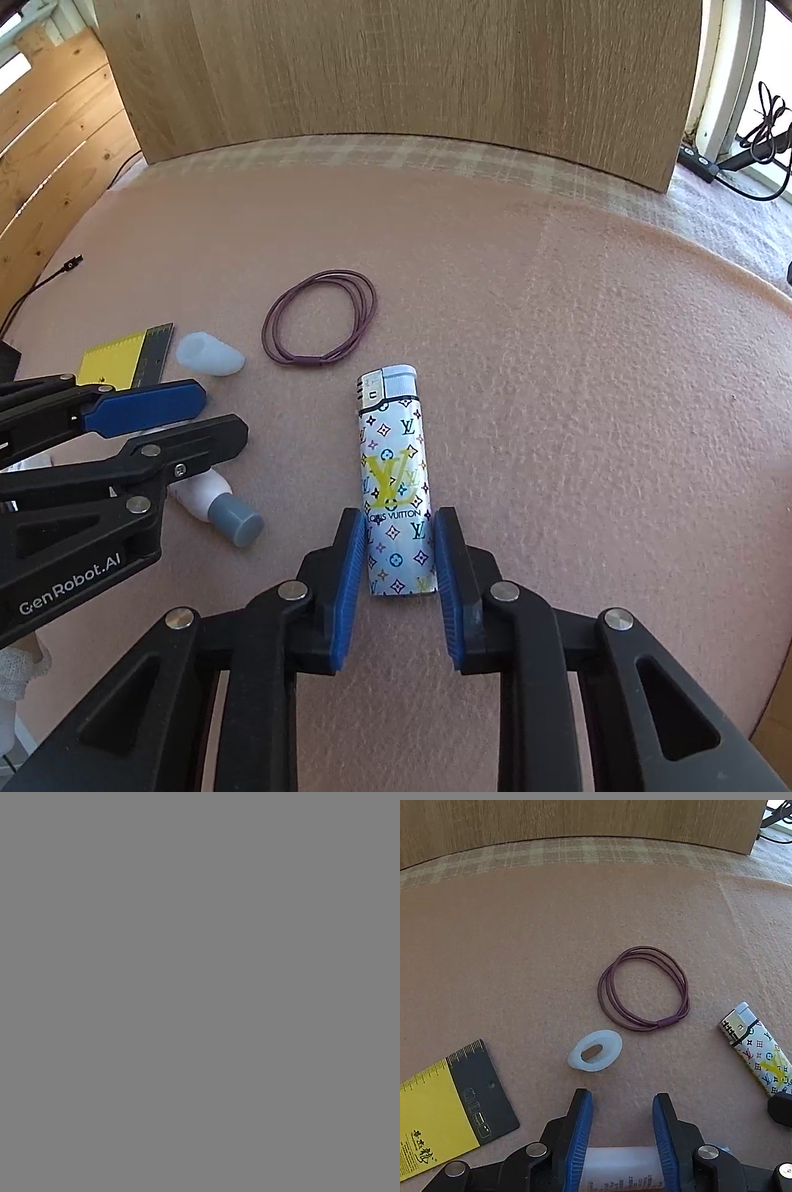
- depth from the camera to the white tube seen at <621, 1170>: 0.095 m.
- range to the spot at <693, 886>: 0.206 m.
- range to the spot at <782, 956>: 0.176 m.
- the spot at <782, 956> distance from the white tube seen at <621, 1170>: 0.190 m.
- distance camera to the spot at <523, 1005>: 0.148 m.
